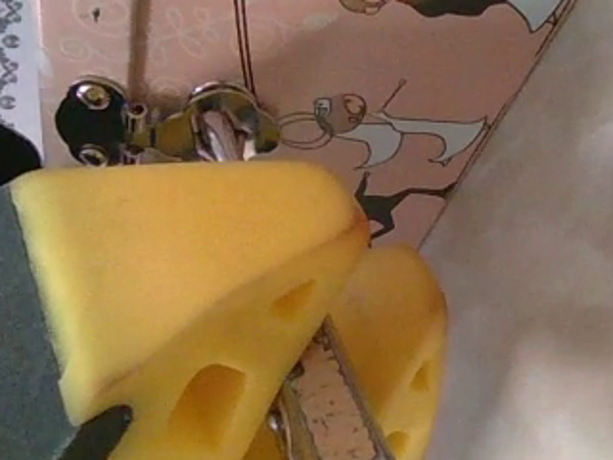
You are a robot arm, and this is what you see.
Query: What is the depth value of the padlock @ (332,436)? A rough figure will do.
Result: 4 in
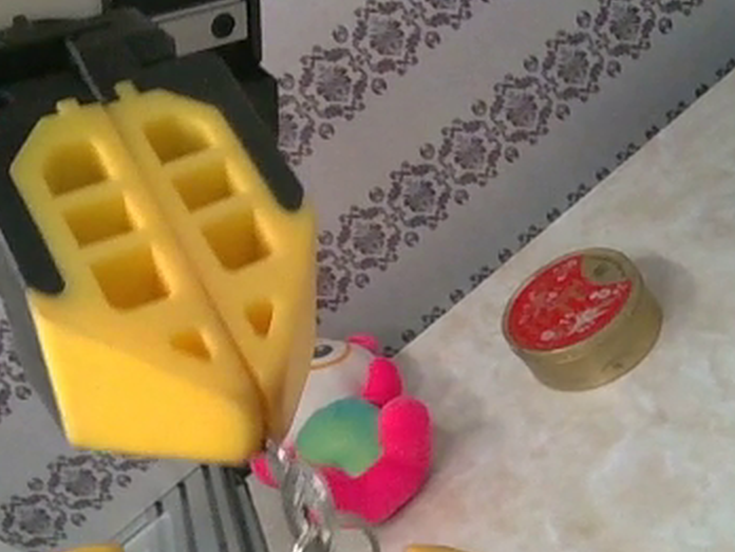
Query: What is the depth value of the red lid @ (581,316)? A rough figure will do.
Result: 22 in
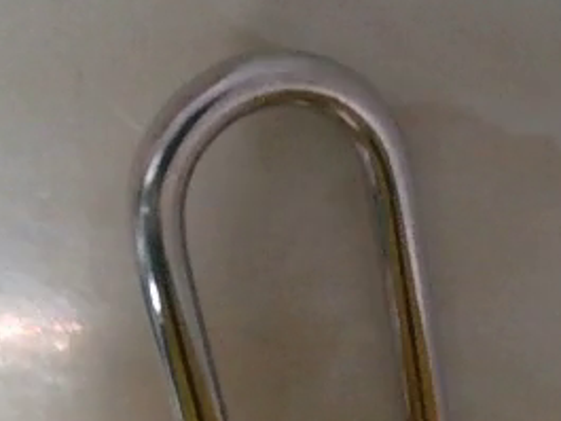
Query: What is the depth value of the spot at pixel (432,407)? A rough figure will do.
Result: 3 in
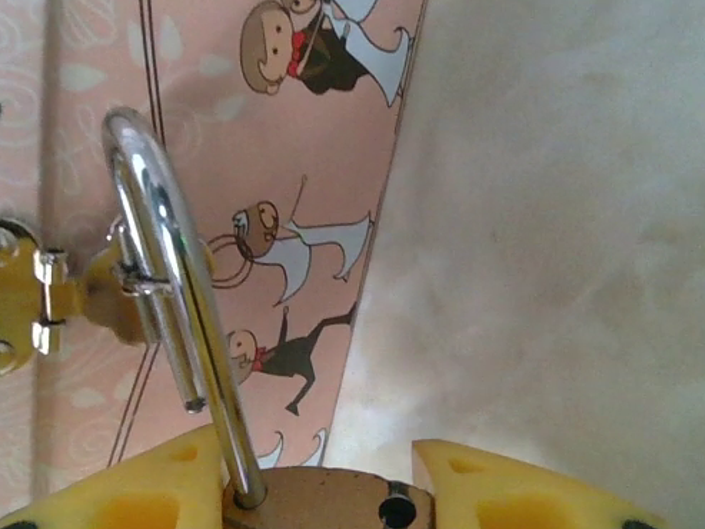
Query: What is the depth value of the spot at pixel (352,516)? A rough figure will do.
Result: 3 in
